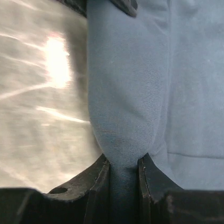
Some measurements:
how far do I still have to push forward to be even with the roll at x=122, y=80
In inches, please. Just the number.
0.5
